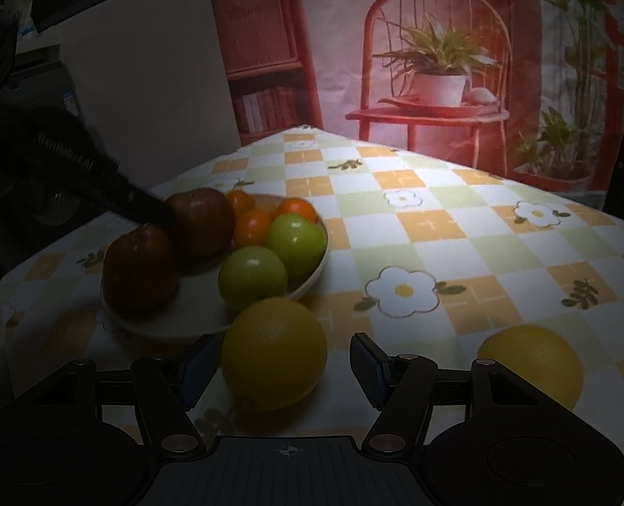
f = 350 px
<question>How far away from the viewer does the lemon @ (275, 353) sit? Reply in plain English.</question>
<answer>The lemon @ (275, 353) sits about 6.3 inches away.</answer>
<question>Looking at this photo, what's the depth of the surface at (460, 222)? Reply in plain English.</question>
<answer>The camera is 12.9 inches from the surface at (460, 222).</answer>
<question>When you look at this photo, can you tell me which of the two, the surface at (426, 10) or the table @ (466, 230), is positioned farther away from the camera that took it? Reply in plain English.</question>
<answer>Looks like the surface at (426, 10).</answer>
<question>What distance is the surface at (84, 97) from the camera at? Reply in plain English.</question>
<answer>About 40.2 inches.</answer>
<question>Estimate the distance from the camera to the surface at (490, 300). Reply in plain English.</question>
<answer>The camera is 9.4 inches from the surface at (490, 300).</answer>
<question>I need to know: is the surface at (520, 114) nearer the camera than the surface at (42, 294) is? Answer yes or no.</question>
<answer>no</answer>
